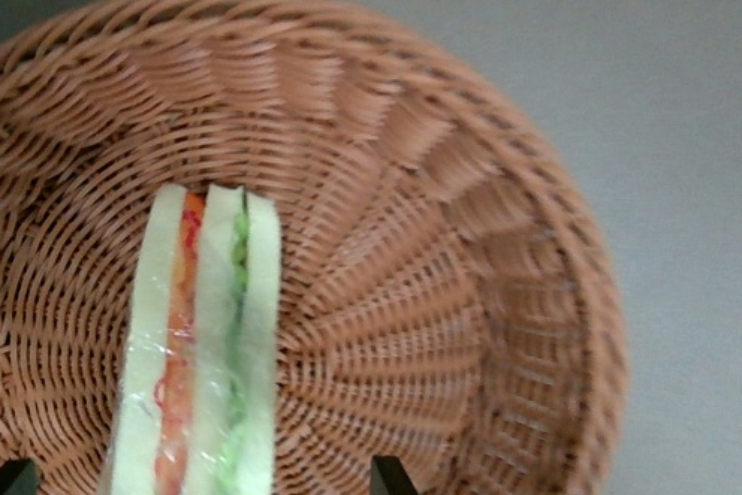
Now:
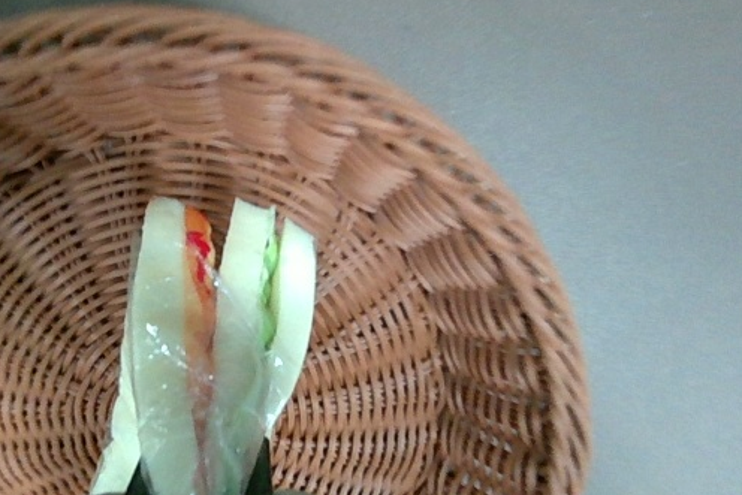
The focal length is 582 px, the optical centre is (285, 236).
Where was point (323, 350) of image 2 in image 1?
[373, 298]
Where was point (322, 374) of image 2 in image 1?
[373, 320]
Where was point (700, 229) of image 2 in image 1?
[724, 174]
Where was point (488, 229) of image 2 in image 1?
[524, 170]
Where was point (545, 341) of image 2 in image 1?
[580, 273]
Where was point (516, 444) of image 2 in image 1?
[557, 376]
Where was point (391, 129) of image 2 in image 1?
[431, 83]
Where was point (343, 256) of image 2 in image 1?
[389, 210]
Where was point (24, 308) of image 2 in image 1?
[100, 271]
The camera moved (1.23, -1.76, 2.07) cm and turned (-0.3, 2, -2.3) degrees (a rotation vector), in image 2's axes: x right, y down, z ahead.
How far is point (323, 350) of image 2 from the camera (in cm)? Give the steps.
Match in image 1: (373, 298)
Lens distortion: small
With the camera's turn undone = (373, 298) rotated by (0.3, -2, 2.3) degrees = (350, 298)
Shift in y = 298 − 350 = -52 px
Pixels from centre = 298 − 236 = 62 px
Depth = (focal length × move down − pixels from centre × move ahead) ÷ shift = (582 × (-1.76) − 62 × 2.07) ÷ (-52) = (-1024.32 − 128.34) ÷ (-52) = -1152.66 ÷ (-52) = 22.2 cm
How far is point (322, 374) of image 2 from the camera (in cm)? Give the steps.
Match in image 1: (373, 320)
Lens distortion: small
With the camera's turn undone = (373, 320) rotated by (0.3, -2, 2.3) degrees = (349, 320)
Shift in y = 320 − 374 = -54 px
Pixels from centre = 320 − 236 = 84 px
Depth = (focal length × move down − pixels from centre × move ahead) ÷ shift = (582 × (-1.76) − 84 × 2.07) ÷ (-54) = (-1024.32 − 173.88) ÷ (-54) = -1198.2 ÷ (-54) = 22.2 cm
